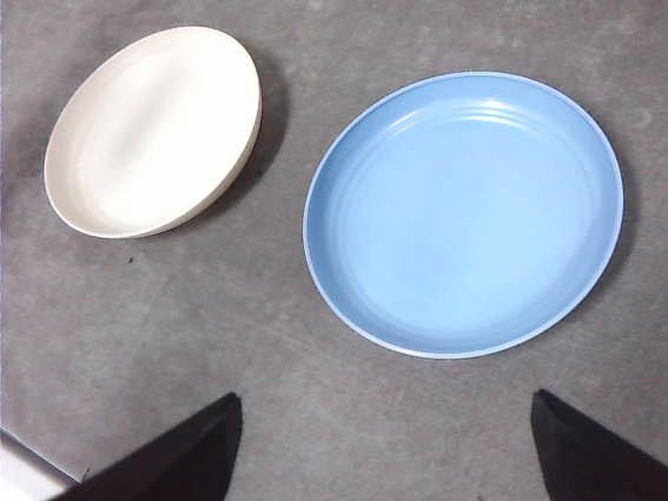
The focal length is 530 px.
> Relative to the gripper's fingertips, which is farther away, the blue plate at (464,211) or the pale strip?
pale strip
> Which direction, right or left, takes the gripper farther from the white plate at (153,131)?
right
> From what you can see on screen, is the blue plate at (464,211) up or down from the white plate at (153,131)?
down
